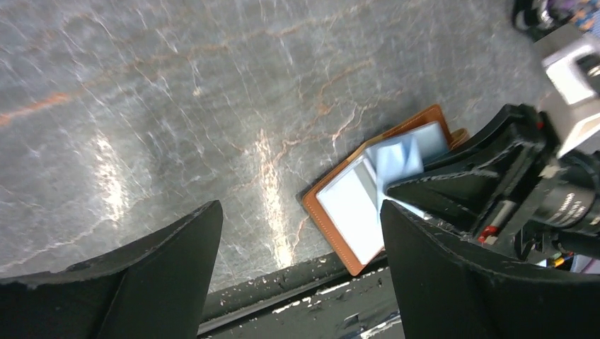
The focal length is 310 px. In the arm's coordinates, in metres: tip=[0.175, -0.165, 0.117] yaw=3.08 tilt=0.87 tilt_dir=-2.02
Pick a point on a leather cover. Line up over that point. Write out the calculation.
Leather cover: pixel (430, 116)
Going straight down, the gripper lands at: (246, 181)
Gap right in the picture ≈ 0.171 m
Gap up in the picture ≈ 0.057 m
Picture right, in the arm's axes = (cos(yaw), sin(yaw)) = (cos(3.08), sin(3.08)) = (-0.998, 0.062)
Picture up, in the arm's axes = (-sin(yaw), cos(yaw)) = (-0.062, -0.998)
Move = gap right × picture right + gap up × picture up = 0.171 × (-0.998, 0.062) + 0.057 × (-0.062, -0.998) = (-0.174, -0.046) m
New position = tip + move = (0.175, -0.165) + (-0.174, -0.046) = (0.001, -0.211) m
Distance to move = √((-0.174)² + (-0.046)²) = 0.180 m
Lined up to begin with (within 0.02 m)? 0.180 ≥ 0.02, so no
